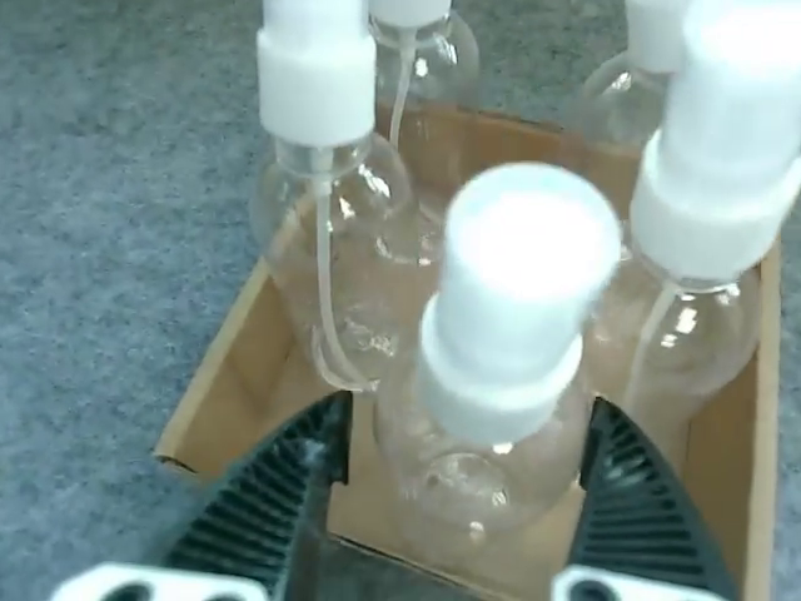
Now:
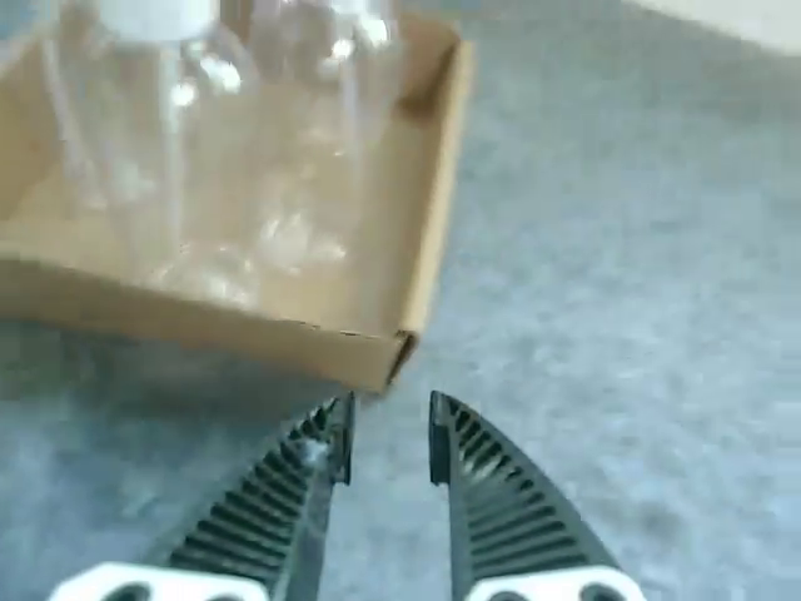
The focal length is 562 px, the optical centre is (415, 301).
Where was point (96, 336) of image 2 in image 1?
[360, 554]
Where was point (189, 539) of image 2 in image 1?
on the gripper
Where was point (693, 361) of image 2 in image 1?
out of view
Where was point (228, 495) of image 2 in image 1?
on the gripper
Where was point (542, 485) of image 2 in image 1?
on the gripper
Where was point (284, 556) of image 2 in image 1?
on the gripper
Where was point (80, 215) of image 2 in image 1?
hidden
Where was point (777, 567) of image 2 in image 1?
out of view
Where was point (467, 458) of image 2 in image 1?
on the gripper
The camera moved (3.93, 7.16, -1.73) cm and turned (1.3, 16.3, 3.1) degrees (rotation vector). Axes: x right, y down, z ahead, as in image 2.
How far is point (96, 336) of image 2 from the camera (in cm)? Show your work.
Match in image 1: (360, 554)
Lens distortion: small
With the camera's turn undone = (360, 554) rotated by (-1.3, -16.3, -3.1) degrees = (204, 595)
Parallax in y = 595 − 336 = 259 px
Pixels from centre = 595 − 301 = 294 px
Depth = (focal length × move down − pixels from centre × move ahead) / parallax = (562 × 7.16 − 294 × (-1.73)) / 259 = (4023.92 − (-508.62)) / 259 = 4532.54 / 259 = 17.5 cm
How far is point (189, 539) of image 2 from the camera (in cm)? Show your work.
Match in image 1: it moves with the camera, so can't triangulate
Depth ≈ 8.2 cm
